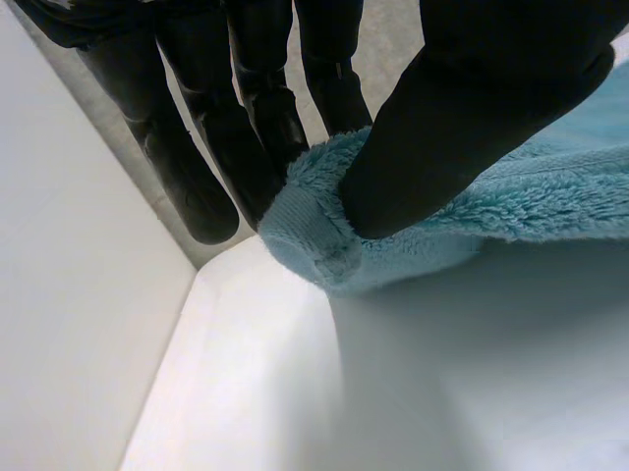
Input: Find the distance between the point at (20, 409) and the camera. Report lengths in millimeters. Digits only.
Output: 270
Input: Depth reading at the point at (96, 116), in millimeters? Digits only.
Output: 605
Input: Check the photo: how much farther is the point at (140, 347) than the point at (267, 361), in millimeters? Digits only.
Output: 101
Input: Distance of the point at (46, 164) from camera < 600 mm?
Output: Yes
